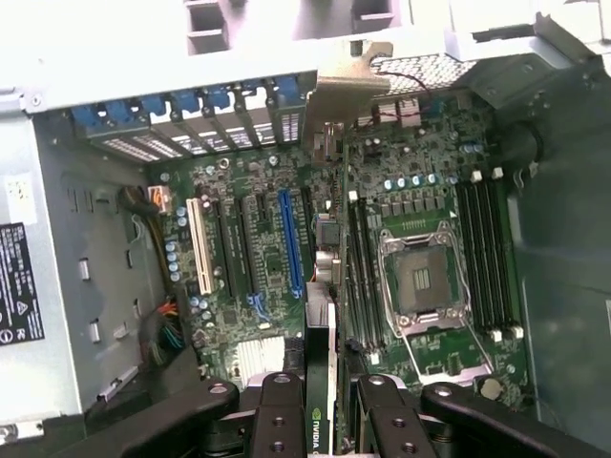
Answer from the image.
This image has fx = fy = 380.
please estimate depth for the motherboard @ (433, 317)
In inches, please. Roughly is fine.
14
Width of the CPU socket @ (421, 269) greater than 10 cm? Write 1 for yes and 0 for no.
0
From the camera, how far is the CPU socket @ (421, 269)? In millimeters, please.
351
